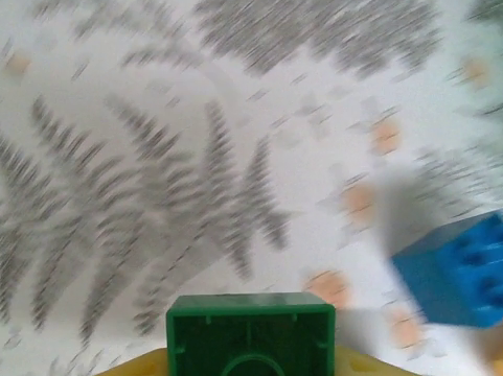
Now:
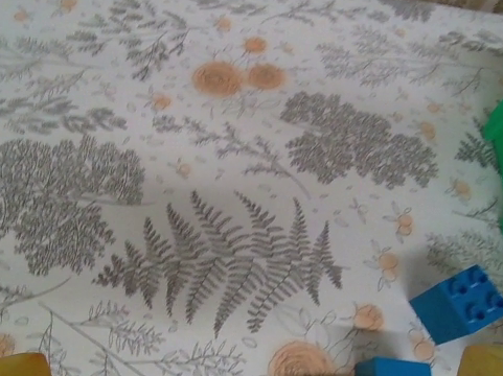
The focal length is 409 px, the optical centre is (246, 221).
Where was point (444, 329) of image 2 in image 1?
[444, 307]
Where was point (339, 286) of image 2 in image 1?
[281, 246]
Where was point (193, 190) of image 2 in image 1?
[36, 99]
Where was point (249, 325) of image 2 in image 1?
[138, 323]
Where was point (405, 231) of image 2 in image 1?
[385, 146]
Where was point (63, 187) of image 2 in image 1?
out of view
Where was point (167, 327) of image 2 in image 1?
[3, 340]
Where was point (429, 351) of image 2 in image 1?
[416, 331]
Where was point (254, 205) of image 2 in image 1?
[141, 119]
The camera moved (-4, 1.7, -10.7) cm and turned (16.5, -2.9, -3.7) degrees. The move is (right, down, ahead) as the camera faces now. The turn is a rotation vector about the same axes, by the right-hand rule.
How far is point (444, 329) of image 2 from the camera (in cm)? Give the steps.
Same point in image 1: (444, 307)
Lens distortion: small
Without the rotation = (444, 307) rotated by (-16.5, 2.9, 3.7) degrees = (485, 463)
Parallax in y = 463 - 329 = 134 px
Pixels from centre = 463 - 221 = 242 px
Depth = (focal length * move down - pixels from centre * move ahead) / parallax = (409 * 1.7 - 242 * (-10.7)) / 134 = (695.3 - (-2589.4)) / 134 = 3284.7 / 134 = 24.5 cm
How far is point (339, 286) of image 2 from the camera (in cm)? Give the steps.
Same point in image 1: (281, 246)
Lens distortion: small
Without the rotation = (281, 246) rotated by (-16.5, 2.9, 3.7) degrees = (299, 373)
Parallax in y = 373 - 286 = 87 px
Pixels from centre = 373 - 221 = 152 px
Depth = (focal length * move down - pixels from centre * move ahead) / parallax = (409 * 1.7 - 152 * (-10.7)) / 87 = (695.3 - (-1626.4)) / 87 = 2321.7 / 87 = 26.7 cm
